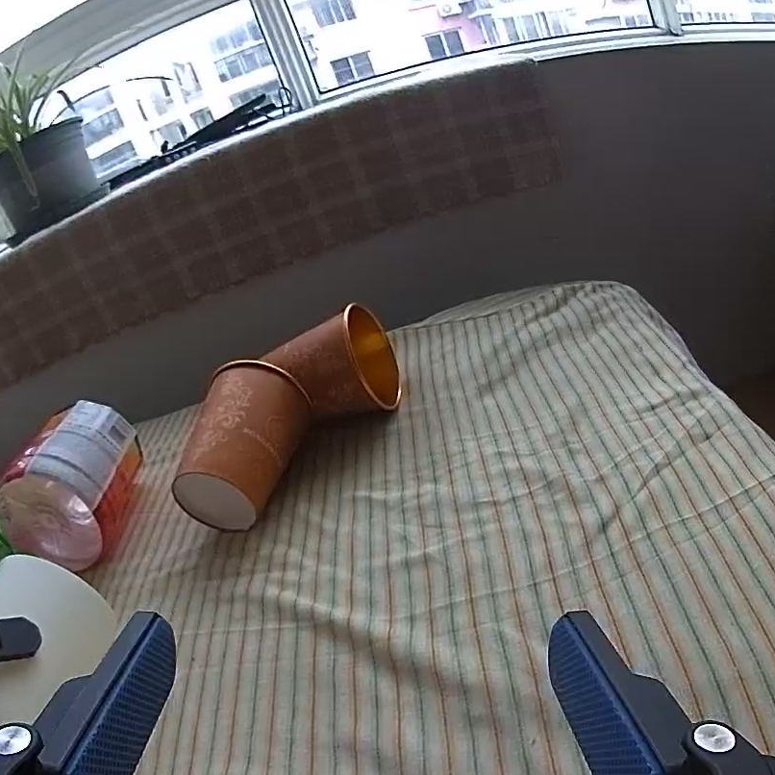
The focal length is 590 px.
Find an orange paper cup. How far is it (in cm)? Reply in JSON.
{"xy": [254, 418], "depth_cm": 32.8}
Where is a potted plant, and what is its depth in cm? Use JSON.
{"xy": [35, 162], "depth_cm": 53.8}
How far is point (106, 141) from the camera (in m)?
1.10
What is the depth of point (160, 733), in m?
0.23
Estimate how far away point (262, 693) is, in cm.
24.0
